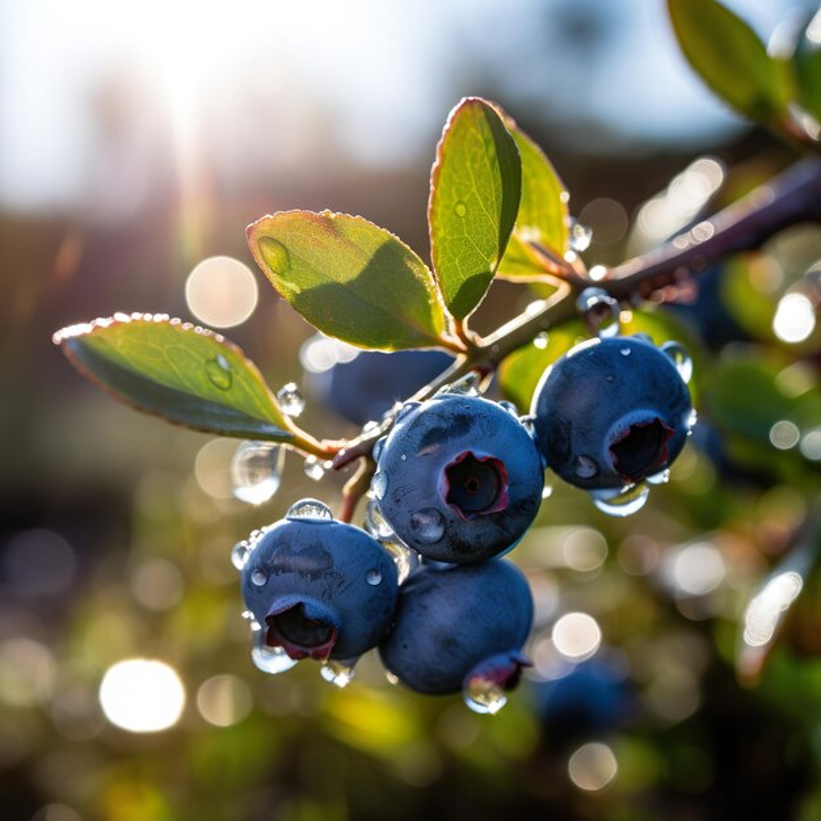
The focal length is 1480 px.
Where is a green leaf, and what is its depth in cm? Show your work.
Pixel: (177, 374)
Edge pixels: (64, 329), (287, 421)
Size in pixels = √((287 − 64)² + (421 − 329)²) = 241 px
Actual size ≈ 2.0 cm
Depth = focal length × actual size ÷ size in pixels = 1480 × 2.0 ÷ 241 = 12.3 cm
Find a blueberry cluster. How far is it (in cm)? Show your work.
Pixel: (460, 525)
Edge pixels: (264, 666), (677, 356)
Size in pixels = √((677 − 264)² + (666 − 356)²) = 516 px
Actual size ≈ 4.1 cm
Depth = focal length × actual size ÷ size in pixels = 1480 × 4.1 ÷ 516 = 11.8 cm
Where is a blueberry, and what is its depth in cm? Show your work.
Pixel: (459, 479)
Edge pixels: (407, 413), (512, 546)
Size in pixels = √((512 − 407)² + (546 − 413)²) = 169 px
Actual size ≈ 1.3 cm
Depth = focal length × actual size ÷ size in pixels = 1480 × 1.3 ÷ 169 = 11.4 cm
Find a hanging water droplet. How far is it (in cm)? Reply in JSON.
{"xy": [256, 471], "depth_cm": 13.3}
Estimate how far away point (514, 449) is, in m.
0.112
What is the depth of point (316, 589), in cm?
11.7
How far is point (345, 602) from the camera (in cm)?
11.8
